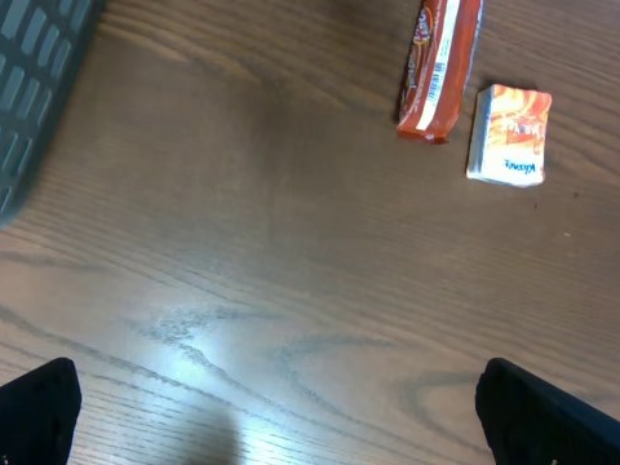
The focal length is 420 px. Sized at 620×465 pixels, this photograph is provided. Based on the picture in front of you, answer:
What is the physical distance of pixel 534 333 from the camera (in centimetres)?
38.2

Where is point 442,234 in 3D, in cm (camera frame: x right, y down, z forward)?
(11.2, 0.2, 36.8)

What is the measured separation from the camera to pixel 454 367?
0.37 meters

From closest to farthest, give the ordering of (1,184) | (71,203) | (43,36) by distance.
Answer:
(43,36) → (1,184) → (71,203)

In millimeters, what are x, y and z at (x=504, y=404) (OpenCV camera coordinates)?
(39, 35, 88)

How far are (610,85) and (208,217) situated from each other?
1.236 ft

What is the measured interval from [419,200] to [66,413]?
32.1 centimetres

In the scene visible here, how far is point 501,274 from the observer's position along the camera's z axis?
1.237ft

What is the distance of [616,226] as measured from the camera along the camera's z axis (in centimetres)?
39.5

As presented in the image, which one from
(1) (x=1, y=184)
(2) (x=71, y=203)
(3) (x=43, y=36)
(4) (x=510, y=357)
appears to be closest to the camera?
(3) (x=43, y=36)

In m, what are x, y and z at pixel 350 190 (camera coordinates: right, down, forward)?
(0.033, -0.035, 0.355)

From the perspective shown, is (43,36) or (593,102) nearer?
(43,36)

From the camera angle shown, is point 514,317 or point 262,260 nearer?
point 262,260

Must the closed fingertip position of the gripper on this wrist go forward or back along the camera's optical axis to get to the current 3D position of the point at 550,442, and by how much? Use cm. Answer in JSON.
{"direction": "back", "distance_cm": 2.1}

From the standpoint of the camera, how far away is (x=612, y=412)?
1.297ft

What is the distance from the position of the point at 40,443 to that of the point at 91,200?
0.28 meters

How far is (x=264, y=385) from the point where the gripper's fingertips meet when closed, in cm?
26.7

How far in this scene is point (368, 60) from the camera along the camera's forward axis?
1.168 ft

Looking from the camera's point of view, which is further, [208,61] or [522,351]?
[522,351]

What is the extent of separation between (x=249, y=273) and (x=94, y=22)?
23.3cm

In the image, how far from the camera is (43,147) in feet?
1.02

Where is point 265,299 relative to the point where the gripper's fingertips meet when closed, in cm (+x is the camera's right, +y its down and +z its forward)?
(-2.9, 2.1, 24.9)

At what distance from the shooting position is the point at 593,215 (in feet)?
1.28

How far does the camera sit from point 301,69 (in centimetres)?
34.7

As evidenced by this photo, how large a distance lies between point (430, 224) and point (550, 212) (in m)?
0.11

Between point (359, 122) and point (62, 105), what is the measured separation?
240 mm

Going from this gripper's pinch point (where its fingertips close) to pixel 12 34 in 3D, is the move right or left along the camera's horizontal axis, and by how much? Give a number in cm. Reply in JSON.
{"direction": "left", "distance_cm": 15.4}
